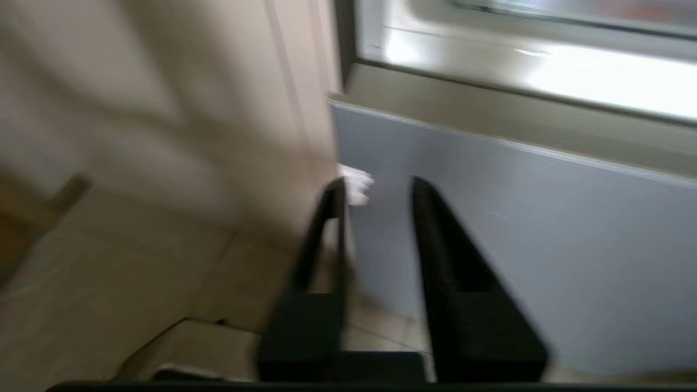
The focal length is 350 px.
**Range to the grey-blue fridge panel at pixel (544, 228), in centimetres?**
Close to 40.9 cm.

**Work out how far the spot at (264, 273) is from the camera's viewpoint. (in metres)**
Roughly 1.066 m.

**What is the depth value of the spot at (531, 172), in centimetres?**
Somewhere near 33.7 cm.

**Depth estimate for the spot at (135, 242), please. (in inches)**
It's roughly 44.8 in from the lens.

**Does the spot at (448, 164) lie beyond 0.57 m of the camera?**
No.

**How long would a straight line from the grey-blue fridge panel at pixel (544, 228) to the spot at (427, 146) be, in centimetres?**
I'd say 18.4 cm.

